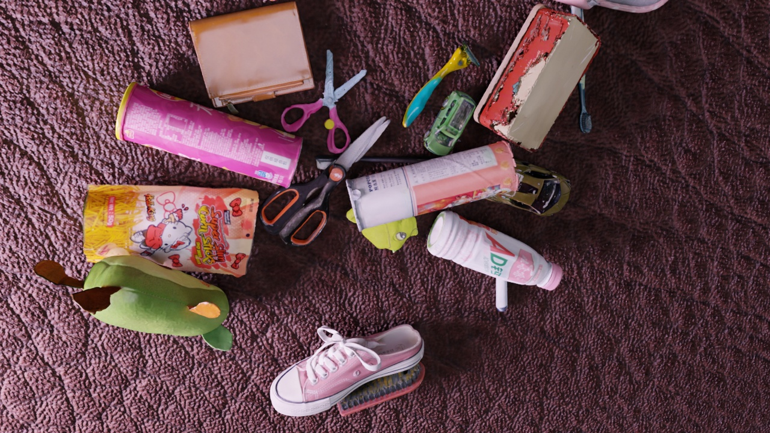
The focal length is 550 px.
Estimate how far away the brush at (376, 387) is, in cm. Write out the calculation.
Edge pixels: (337, 407), (425, 373)
True size parallel to the image plane ~ 14.7 cm
Apparent size = sqrt((425 - 337)**2 + (407 - 373)**2) = 94 px
Depth = focal length * true size / apparent size = 550 * 14.7 / 94 = 86.0 cm
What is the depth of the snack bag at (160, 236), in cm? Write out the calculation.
Edge pixels: (83, 216), (254, 234)
True size parallel to the image plane ~ 22.5 cm
Apparent size = sqrt((254 - 83)**2 + (234 - 216)**2) = 172 px
Depth = focal length * true size / apparent size = 550 * 22.5 / 172 = 71.9 cm
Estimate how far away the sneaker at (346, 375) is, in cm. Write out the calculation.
Edge pixels: (271, 404), (418, 331)
True size parallel to the image plane ~ 24.0 cm
Apparent size = sqrt((418 - 271)**2 + (404 - 331)**2) = 164 px
Depth = focal length * true size / apparent size = 550 * 24.0 / 164 = 80.5 cm
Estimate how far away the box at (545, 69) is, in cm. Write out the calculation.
Edge pixels: (574, 15), (502, 137)
True size parallel to the image plane ~ 18.2 cm
Apparent size = sqrt((574 - 502)**2 + (137 - 15)**2) = 142 px
Depth = focal length * true size / apparent size = 550 * 18.2 / 142 = 70.5 cm
